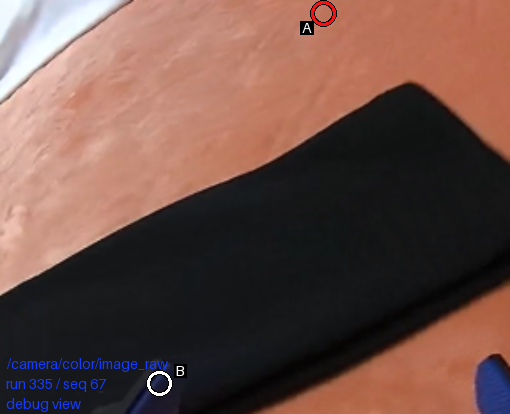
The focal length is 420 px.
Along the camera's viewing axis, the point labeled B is 10.1 cm out.
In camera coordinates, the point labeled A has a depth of 39.0 cm.
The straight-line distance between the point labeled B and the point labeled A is 38.5 cm.
